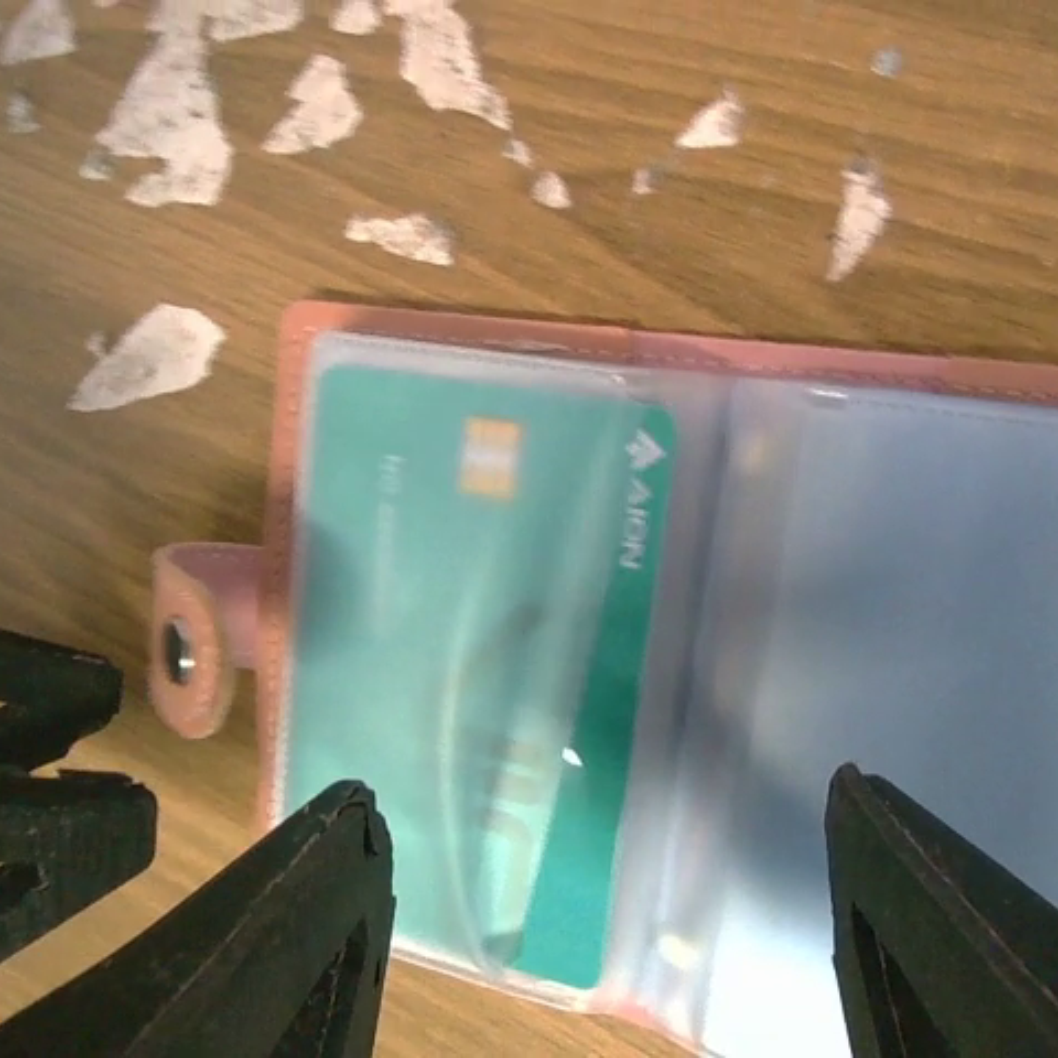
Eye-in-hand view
What's the depth of the teal credit card @ [481, 519] in this frame?
A) 504 mm
B) 122 mm
C) 247 mm

B) 122 mm

How long is it, the teal credit card @ [481, 519]?
A) 56 mm
B) 86 mm

B) 86 mm

